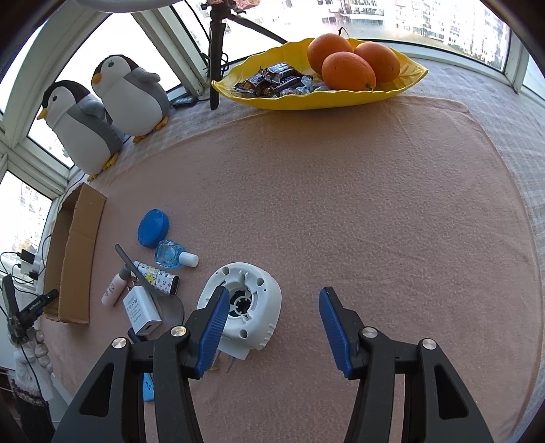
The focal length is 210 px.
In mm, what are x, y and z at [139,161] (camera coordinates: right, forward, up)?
(-260, 330, 148)

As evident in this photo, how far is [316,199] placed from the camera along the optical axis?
198 mm

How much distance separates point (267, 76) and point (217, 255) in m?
0.260

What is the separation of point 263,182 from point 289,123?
0.317ft

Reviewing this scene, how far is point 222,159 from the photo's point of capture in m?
0.253

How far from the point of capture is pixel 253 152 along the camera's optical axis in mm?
242

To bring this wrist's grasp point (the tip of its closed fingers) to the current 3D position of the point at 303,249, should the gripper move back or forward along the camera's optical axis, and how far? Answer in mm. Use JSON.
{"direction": "forward", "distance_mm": 56}

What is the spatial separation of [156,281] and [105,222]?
221 millimetres

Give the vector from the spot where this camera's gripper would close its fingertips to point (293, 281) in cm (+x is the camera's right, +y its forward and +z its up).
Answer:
(1.6, 4.9, -0.1)

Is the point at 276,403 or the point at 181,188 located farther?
the point at 181,188

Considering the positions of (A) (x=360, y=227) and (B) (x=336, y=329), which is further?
(A) (x=360, y=227)

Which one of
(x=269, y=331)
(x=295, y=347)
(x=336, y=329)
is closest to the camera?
(x=336, y=329)

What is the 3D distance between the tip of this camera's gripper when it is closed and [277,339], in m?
0.062

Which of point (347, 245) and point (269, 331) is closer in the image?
point (269, 331)

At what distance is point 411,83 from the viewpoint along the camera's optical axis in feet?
0.578

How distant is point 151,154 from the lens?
0.323 m

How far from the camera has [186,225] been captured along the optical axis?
233mm

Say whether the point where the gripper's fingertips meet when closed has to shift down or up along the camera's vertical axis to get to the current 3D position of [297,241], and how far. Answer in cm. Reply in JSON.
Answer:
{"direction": "up", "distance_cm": 3.3}

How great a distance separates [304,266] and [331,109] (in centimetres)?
20.8

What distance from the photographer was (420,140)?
0.612 ft

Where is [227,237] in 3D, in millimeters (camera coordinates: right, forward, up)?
(-46, 211, 0)

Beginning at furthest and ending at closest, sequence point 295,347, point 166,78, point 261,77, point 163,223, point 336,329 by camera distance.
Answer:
point 166,78 > point 261,77 > point 163,223 > point 295,347 > point 336,329

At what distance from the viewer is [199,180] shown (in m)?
0.253

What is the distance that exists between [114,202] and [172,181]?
16.0 cm

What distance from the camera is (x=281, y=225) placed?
19.9 cm

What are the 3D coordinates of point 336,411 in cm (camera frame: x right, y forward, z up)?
(5.3, 12.8, -14.7)

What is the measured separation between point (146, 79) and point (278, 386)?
0.499 m
